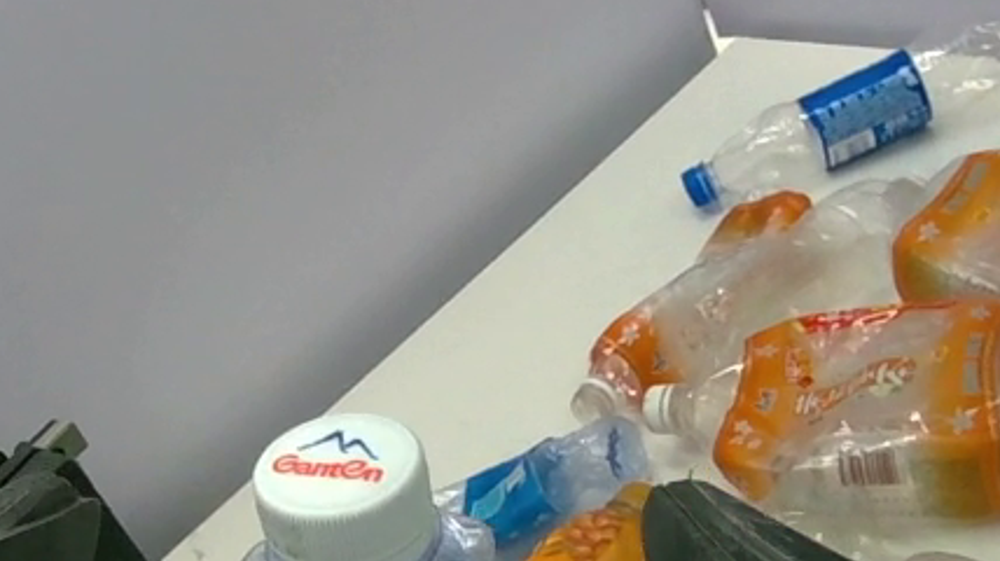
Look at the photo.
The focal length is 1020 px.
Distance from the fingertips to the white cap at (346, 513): 21 millimeters.
